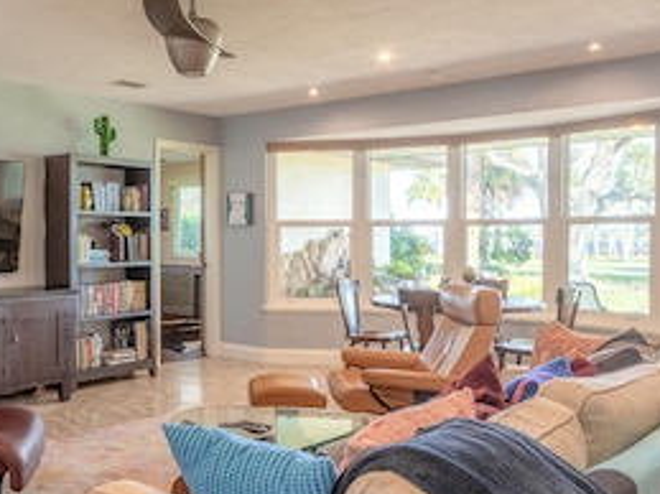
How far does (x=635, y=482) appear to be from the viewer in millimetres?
1646

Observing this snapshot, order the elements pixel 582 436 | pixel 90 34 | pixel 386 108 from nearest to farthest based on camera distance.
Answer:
1. pixel 582 436
2. pixel 90 34
3. pixel 386 108

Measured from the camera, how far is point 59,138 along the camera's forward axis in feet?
18.9

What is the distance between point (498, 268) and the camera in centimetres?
653

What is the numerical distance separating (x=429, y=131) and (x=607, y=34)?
2.03 meters

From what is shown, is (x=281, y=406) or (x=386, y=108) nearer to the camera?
(x=281, y=406)

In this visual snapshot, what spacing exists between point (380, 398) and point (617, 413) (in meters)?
1.96

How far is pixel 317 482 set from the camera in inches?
55.9

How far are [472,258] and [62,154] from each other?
11.7 ft

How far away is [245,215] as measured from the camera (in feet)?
23.4

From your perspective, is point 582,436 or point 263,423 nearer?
point 582,436

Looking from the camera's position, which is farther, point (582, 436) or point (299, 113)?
point (299, 113)

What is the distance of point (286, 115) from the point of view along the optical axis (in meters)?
6.91

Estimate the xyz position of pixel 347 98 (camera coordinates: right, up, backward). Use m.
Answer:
(0.11, 1.31, -6.51)

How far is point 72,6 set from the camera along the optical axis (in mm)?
3650

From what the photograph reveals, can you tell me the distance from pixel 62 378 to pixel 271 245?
8.16 feet

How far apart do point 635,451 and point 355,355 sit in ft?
7.85

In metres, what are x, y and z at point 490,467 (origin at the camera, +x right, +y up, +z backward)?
(0.26, -0.37, -1.31)

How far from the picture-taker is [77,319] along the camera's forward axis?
546cm

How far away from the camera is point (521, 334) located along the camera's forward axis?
632cm

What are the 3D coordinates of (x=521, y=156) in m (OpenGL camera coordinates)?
(1.54, 0.76, -6.45)

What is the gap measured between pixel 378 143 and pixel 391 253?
3.31 feet

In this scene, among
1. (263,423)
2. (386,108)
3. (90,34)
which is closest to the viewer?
(263,423)
